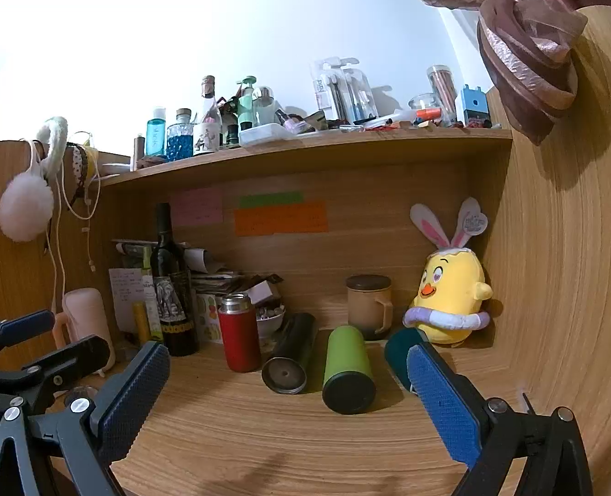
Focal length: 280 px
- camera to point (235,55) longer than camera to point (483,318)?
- yes
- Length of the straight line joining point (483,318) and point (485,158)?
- 28.3 cm
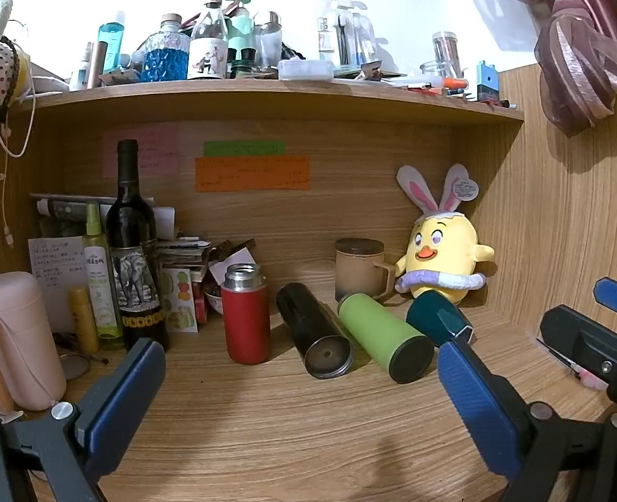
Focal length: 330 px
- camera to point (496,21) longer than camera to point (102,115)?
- yes
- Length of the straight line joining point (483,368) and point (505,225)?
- 53.3 cm
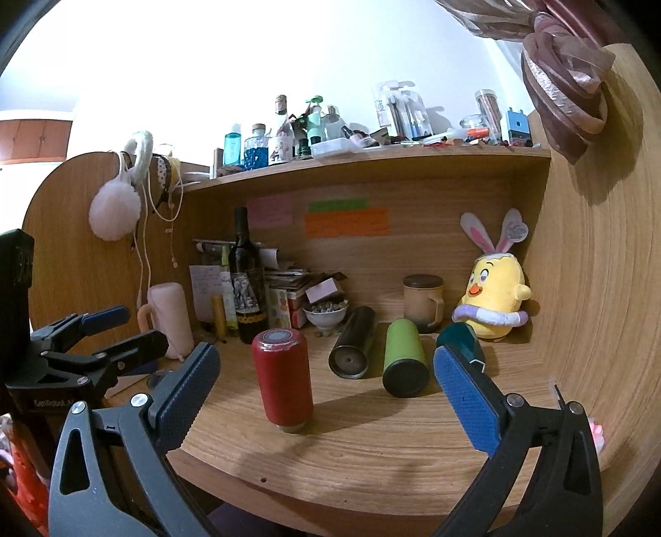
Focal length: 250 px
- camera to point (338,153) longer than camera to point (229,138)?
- no
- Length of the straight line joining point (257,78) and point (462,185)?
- 68.8 cm
